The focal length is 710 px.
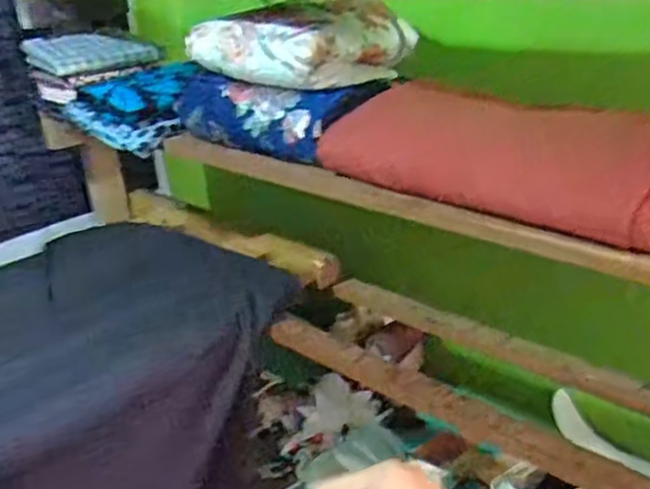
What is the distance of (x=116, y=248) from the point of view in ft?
3.81

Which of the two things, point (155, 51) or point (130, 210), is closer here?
point (155, 51)

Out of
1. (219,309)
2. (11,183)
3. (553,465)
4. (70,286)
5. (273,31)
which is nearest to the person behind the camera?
(553,465)

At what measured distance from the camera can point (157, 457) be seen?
2.960 ft

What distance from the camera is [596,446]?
1.05m

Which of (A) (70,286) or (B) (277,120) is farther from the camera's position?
(A) (70,286)

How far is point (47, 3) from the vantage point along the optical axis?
1.18 meters

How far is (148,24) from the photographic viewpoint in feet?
4.70

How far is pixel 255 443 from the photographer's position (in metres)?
1.11

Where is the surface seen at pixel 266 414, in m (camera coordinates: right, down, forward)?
(-0.096, 0.278, 1.163)

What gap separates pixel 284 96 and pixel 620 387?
1.710ft

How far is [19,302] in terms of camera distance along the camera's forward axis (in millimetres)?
1054

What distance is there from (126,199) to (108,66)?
1.083 ft

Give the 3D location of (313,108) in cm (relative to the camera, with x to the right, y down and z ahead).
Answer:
(-1.3, -16.0, 83.3)

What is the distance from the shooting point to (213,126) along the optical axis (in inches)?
37.95

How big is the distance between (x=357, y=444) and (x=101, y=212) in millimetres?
713

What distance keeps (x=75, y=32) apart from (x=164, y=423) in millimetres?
721

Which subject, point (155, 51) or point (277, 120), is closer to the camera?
point (277, 120)

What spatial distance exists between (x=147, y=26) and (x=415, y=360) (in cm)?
85.0

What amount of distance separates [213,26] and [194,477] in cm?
59.0

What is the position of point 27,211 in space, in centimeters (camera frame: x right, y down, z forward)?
(-56.2, -6.2, 133.8)

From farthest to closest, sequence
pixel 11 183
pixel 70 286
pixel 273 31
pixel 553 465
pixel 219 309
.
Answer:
pixel 11 183
pixel 70 286
pixel 219 309
pixel 273 31
pixel 553 465

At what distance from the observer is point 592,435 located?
3.467 ft
